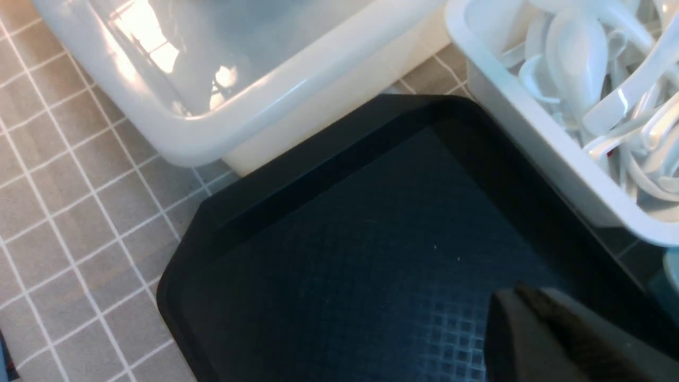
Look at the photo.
Operator: Tell me the distance from the viewpoint to the spot at pixel 433,89. Use centimeters.
Robot: About 42.5 cm.
Operator: nearer the camera? the spot at pixel 564,61 or the spot at pixel 381,19
Robot: The spot at pixel 381,19.
Operator: In the actual world, the spot at pixel 564,61 is how far from the spot at pixel 433,89 in centimeters?
Robot: About 11.7 cm.
Operator: Estimate the distance from the camera to the spot at pixel 445,208. Use centimeters.
Robot: About 38.9 cm.
Operator: Is the spot at pixel 240,46 less than 20 cm out from the lens? (Y/N)
Robot: N.
